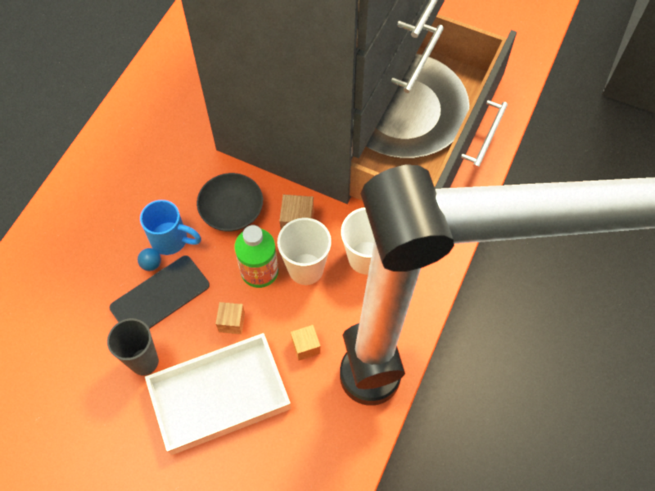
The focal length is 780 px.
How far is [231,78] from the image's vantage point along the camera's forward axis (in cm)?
121.6

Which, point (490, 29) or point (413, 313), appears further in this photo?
point (490, 29)

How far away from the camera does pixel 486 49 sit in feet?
4.804

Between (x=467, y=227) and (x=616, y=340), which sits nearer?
(x=467, y=227)

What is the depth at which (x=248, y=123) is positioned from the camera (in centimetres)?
130.9

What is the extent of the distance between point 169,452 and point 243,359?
7.29 inches

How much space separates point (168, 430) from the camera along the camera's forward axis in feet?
3.965

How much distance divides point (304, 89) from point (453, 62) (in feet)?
1.584

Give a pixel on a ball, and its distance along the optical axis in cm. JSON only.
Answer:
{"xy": [149, 259], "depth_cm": 130.3}

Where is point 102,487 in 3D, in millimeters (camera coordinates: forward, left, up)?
(1173, 340, -366)

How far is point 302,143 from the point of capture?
128.5cm

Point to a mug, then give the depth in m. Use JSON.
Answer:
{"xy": [163, 221], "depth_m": 1.365}

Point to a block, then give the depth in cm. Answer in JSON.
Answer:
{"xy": [230, 318], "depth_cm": 125.4}

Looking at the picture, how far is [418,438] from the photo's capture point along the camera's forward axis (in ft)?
6.463

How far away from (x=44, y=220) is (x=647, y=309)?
1583mm

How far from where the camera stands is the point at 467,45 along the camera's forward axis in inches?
58.21

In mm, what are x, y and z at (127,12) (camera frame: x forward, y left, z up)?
(2613, 675, 785)

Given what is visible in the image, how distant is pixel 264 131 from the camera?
1308mm

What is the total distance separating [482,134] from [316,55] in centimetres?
49.9

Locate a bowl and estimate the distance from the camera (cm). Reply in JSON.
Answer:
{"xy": [229, 201], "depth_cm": 139.2}

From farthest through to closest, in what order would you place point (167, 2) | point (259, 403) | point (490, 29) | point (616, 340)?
point (167, 2)
point (616, 340)
point (490, 29)
point (259, 403)
